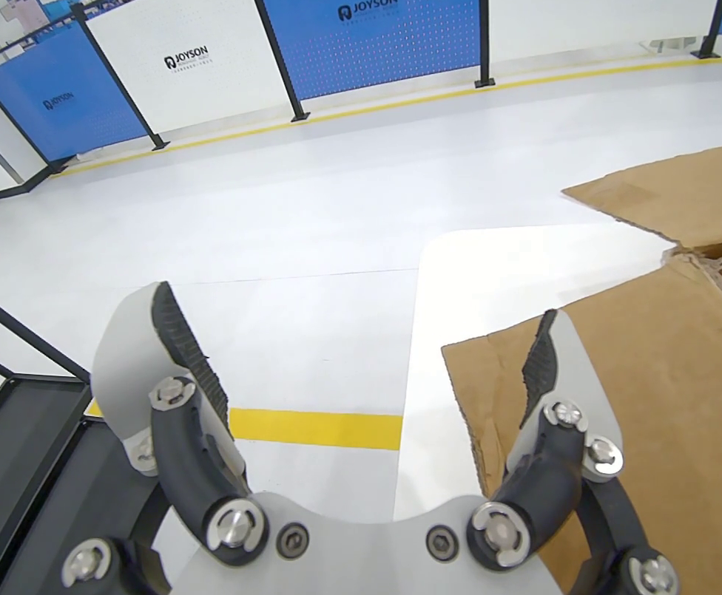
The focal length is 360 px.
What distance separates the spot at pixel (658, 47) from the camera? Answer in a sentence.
The camera sees the spot at pixel (658, 47) at a depth of 222.1 cm.
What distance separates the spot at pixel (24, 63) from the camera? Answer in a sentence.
The camera sees the spot at pixel (24, 63) at a depth of 271.1 cm.
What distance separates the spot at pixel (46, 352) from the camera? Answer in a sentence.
The camera sees the spot at pixel (46, 352) at a depth of 75.5 cm.
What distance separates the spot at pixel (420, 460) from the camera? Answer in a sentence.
The camera sees the spot at pixel (420, 460) at a depth of 26.7 cm.
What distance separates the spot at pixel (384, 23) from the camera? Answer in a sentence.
The camera sees the spot at pixel (384, 23) at a depth of 227.7 cm.
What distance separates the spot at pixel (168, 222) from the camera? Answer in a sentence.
The camera sees the spot at pixel (168, 222) at a depth of 207.8 cm.
